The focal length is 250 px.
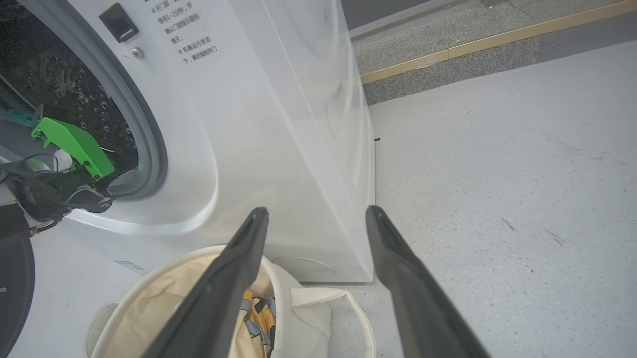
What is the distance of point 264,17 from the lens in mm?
177

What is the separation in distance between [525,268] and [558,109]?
1.494ft

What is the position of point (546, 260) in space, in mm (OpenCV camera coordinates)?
(382, 137, 389)

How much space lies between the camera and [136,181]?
13.45 inches

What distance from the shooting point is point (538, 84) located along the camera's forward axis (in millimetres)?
659

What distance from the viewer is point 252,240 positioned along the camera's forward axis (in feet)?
0.28

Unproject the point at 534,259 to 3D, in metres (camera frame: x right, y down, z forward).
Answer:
(0.368, 0.136, 0.397)

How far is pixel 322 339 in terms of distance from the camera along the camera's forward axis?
0.36 metres

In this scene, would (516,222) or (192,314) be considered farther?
(516,222)

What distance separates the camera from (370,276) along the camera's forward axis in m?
0.41

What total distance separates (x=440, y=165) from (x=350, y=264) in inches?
14.41

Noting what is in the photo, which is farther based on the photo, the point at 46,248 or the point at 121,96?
the point at 46,248

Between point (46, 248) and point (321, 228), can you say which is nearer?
point (321, 228)

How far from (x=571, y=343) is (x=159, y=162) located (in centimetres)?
59.4

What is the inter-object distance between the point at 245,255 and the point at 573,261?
1.769 feet

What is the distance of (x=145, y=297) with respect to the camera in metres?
0.40

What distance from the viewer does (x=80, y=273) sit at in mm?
880
